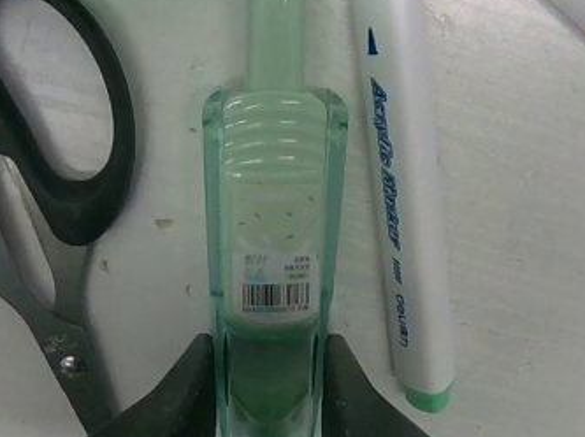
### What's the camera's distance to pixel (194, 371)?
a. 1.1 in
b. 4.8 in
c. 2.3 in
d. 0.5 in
b.

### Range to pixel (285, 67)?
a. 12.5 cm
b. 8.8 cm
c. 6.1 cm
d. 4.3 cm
a.

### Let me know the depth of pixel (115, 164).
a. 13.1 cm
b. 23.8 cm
a.

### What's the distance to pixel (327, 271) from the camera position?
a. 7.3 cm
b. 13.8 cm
b.

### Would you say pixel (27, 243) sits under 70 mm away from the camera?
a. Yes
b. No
b.

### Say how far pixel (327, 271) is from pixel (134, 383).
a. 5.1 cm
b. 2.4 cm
a.

